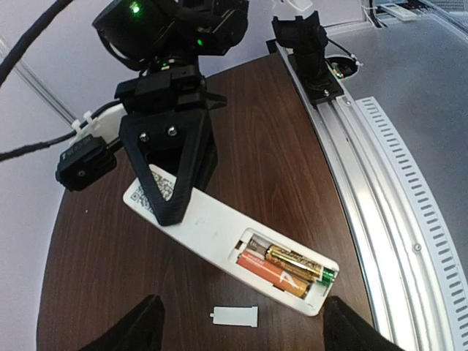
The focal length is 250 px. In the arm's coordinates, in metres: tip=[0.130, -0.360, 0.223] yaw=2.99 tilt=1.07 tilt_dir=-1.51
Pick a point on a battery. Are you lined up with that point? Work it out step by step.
Battery: pixel (267, 270)
Going straight down, the gripper lands at: (305, 321)
Offset right in the image ≈ 0.002 m
Offset up in the image ≈ 0.026 m
Image right, in the arm's axes = (cos(yaw), sin(yaw)) = (cos(2.99), sin(2.99)) = (-0.989, 0.151)
Image up, in the arm's axes = (-sin(yaw), cos(yaw)) = (-0.151, -0.989)
Move = offset right × image right + offset up × image up = 0.002 × (-0.989, 0.151) + 0.026 × (-0.151, -0.989) = (-0.006, -0.025) m
Goal = tip + move = (0.130, -0.360) + (-0.006, -0.025) = (0.124, -0.385) m
Length of the move = √((-0.006)² + (-0.025)²) = 0.026 m
Lined up (within 0.02 m)? 0.026 ≥ 0.02, so no
